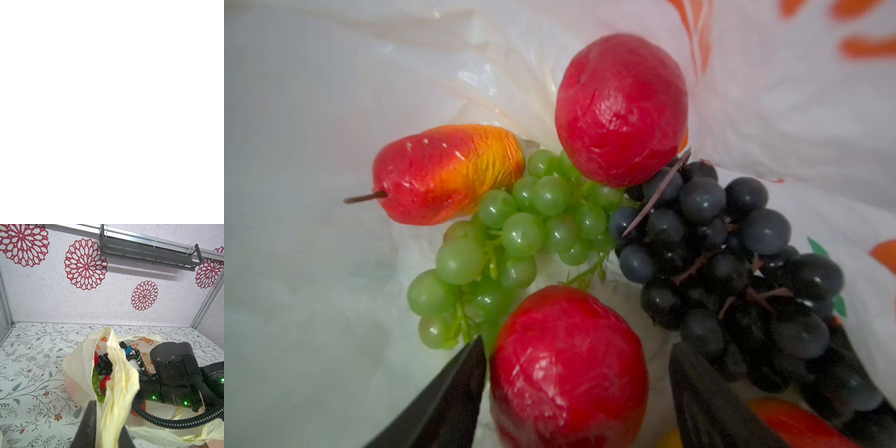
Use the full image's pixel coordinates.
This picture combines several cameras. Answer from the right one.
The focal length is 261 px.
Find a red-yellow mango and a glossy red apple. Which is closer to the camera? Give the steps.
Red-yellow mango: at (447, 172), depth ≈ 11.7 cm
Glossy red apple: at (568, 381), depth ≈ 7.2 cm
Comparison: 7.2 < 11.7
Closer to the camera: glossy red apple
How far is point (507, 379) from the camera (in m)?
0.077
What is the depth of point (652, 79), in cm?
9.6
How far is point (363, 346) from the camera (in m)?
0.122
